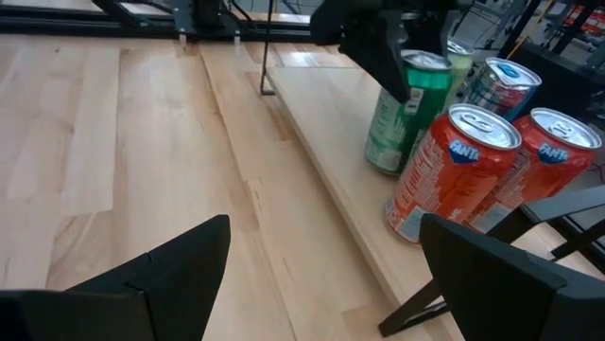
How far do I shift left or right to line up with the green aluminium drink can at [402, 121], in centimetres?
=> For the green aluminium drink can at [402, 121]: 9.0 cm right.
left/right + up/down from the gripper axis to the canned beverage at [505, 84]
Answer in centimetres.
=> Aligning the claw with the canned beverage at [505, 84] in the gripper frame takes 18.0 cm right and 3.3 cm up.
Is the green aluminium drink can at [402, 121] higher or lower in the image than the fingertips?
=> The green aluminium drink can at [402, 121] is higher in the image.
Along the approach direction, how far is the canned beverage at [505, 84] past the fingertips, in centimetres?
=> Around 19.8 cm to go.
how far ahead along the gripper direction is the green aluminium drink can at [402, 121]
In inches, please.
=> Around 8.1 in forward.
